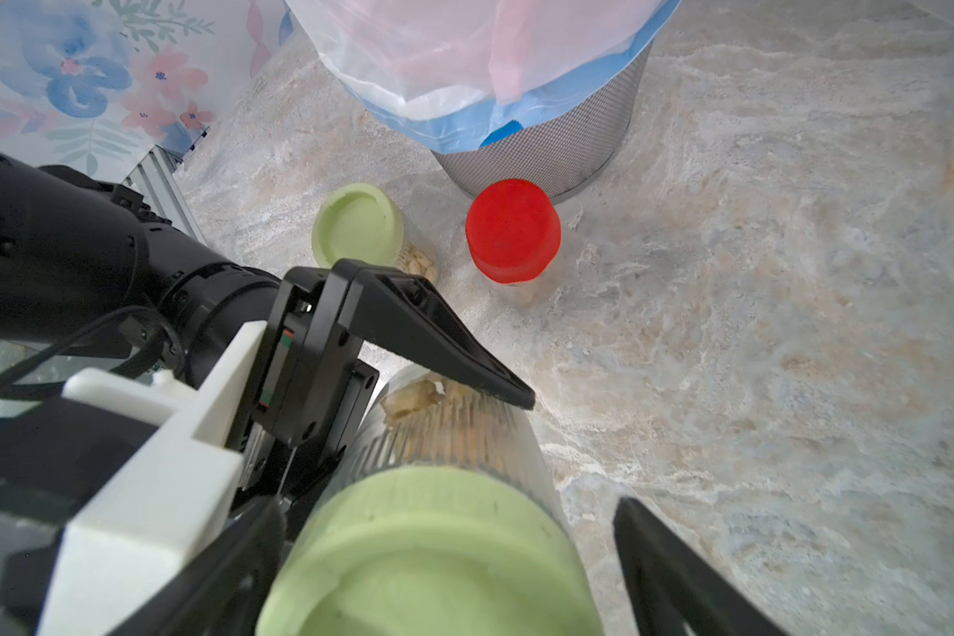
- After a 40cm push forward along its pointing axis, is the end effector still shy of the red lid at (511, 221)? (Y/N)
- N.
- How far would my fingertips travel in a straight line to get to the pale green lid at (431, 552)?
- ~20mm.
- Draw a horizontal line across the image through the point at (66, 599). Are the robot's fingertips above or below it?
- Above.
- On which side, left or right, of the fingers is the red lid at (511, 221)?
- Right.
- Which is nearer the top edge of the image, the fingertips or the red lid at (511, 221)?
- The red lid at (511, 221).
